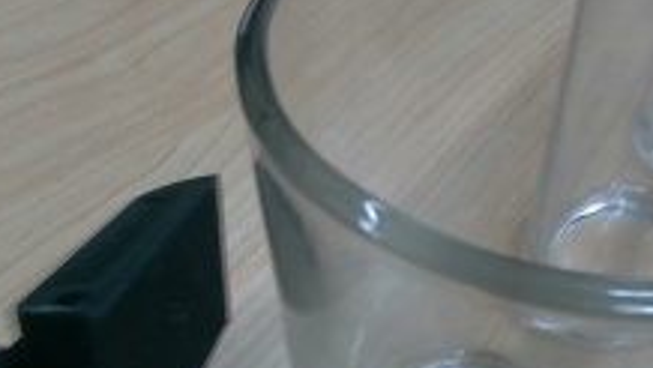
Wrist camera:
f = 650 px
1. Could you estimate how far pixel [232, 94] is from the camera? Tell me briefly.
23.9 centimetres from the camera.
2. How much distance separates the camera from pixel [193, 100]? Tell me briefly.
Its depth is about 23.8 centimetres.
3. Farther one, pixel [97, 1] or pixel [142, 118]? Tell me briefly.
Pixel [97, 1], it's more distant.
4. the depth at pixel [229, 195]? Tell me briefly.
It's about 20.3 centimetres away.
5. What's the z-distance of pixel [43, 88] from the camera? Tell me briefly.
That's 24.6 centimetres.
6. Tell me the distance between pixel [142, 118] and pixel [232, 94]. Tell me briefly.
Around 3.2 centimetres, point to point.
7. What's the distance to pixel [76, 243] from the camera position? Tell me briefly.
That's 19.3 centimetres.
